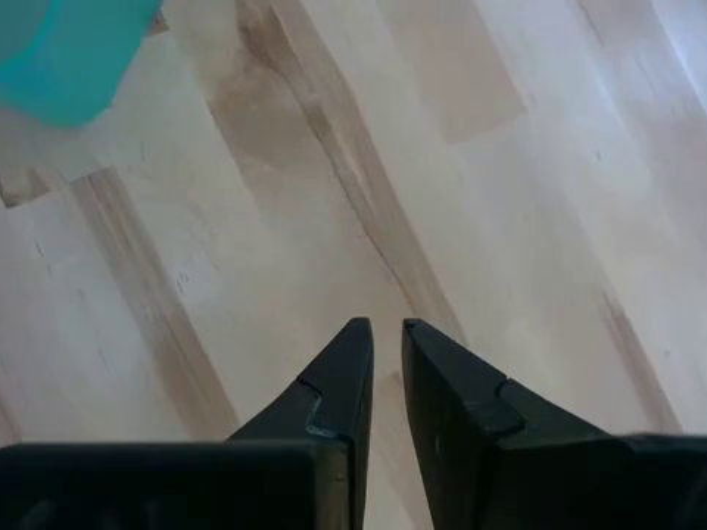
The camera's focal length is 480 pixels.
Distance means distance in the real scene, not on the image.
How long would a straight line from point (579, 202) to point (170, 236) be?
7.2 inches
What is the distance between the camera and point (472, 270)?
8.4 inches
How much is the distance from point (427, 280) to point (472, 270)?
0.8 inches
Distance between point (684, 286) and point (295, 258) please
7.3 inches
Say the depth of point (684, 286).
9.0 inches
